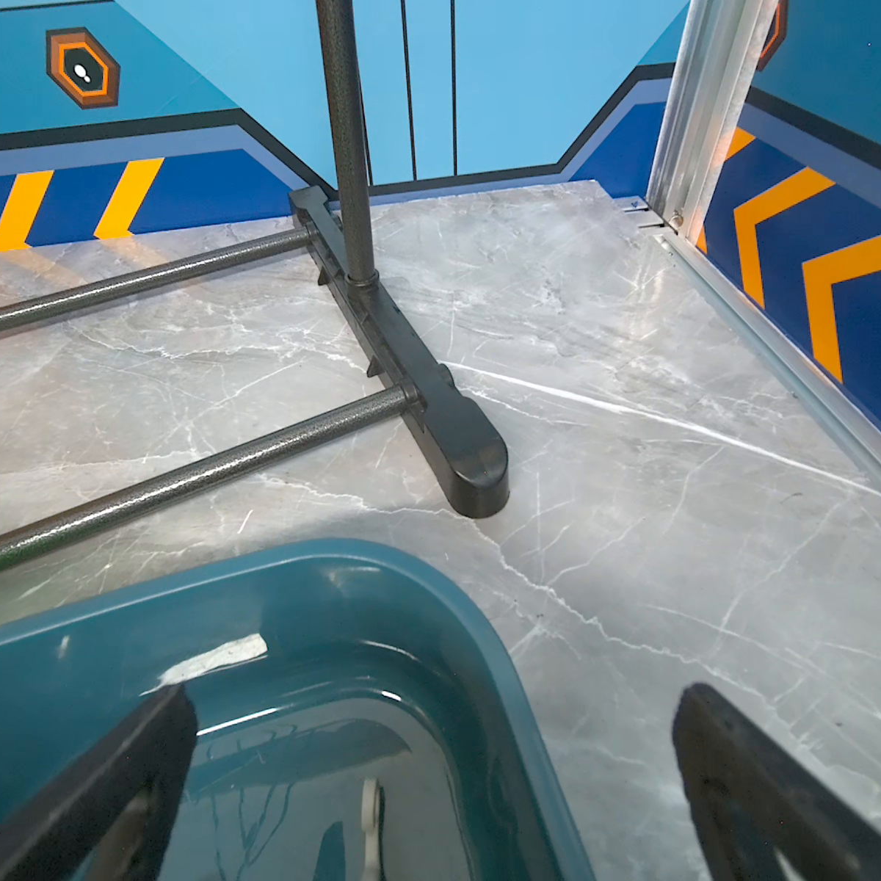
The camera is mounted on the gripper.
The yellow striped at [137, 175], left of the hand or right of it? Reply in plain English.
Answer:
The lateral correction needed for the yellow striped at [137, 175] is to the left.
The dark blue tray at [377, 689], left of the hand or right of it? Reply in plain English.
Answer:
The lateral correction needed for the dark blue tray is to the left.
Quick check: fingertips to the dark blue tray, along the approach axis, how far? Reply in plain English.
Answer:
Counting only the direction the gripper points, the dark blue tray is ahead of the jaw tips by 4.7 cm.
If the end effector travels 90 cm straight along where it's pointed, does it stop short of the yellow striped at [137, 175]? Write 1 for yes and 0 for no.
Answer:
0
In the gripper frame, how far must I translate up or down so I'm aligned with the yellow striped at [137, 175]? Reply in plain English.
Answer:
In the end effector frame, the vertical misalignment between the approach axis and the yellow striped at [137, 175] is 8.2 cm up.
